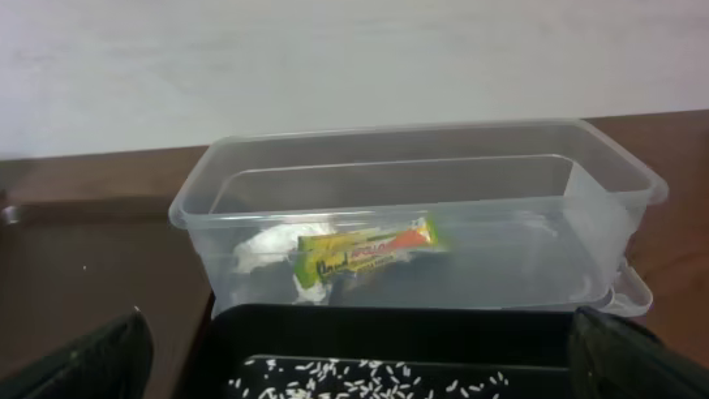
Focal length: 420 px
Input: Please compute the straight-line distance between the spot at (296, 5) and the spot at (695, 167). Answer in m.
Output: About 0.500 m.
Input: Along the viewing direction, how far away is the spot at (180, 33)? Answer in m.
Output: About 0.532 m.
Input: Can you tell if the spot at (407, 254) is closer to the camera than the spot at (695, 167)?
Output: Yes.
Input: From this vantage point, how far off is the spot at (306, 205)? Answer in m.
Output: About 0.392 m.
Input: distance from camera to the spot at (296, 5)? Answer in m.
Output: About 0.519 m.
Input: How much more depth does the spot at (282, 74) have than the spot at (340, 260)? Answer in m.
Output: About 0.250 m.
